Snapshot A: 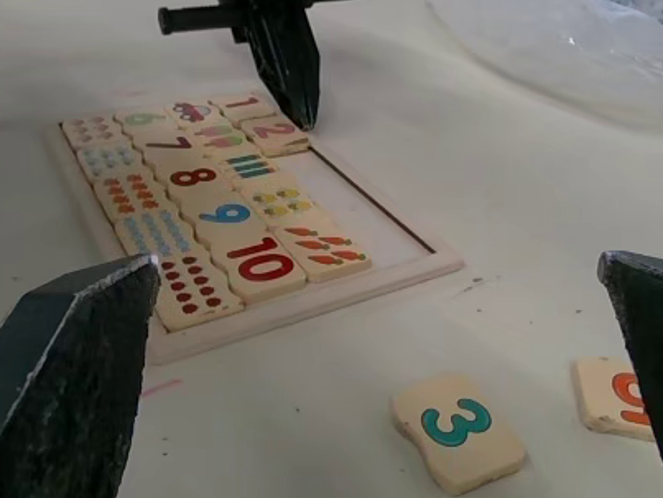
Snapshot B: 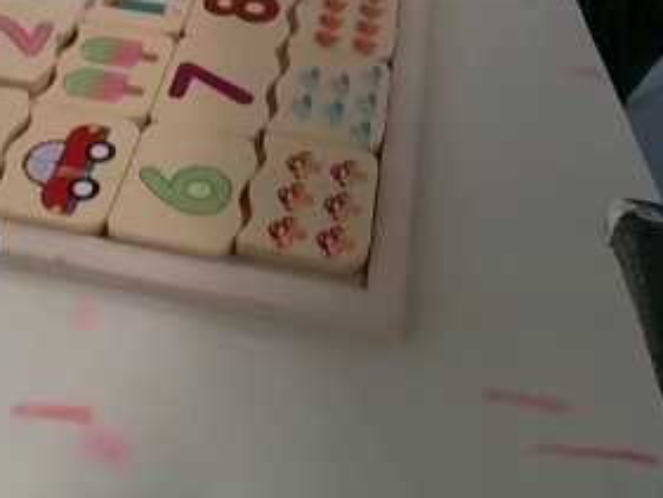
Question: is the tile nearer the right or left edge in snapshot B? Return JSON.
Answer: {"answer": "left"}

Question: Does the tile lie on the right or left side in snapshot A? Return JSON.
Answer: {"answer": "right"}

